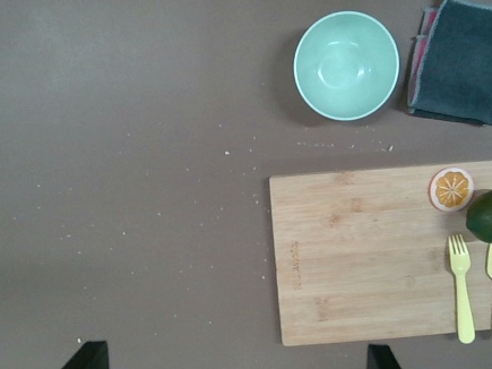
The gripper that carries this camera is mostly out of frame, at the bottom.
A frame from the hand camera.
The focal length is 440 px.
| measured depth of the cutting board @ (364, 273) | 58cm |
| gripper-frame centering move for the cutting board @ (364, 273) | 14cm right, 9cm down |
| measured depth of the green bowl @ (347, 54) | 53cm |
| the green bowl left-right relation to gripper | right |
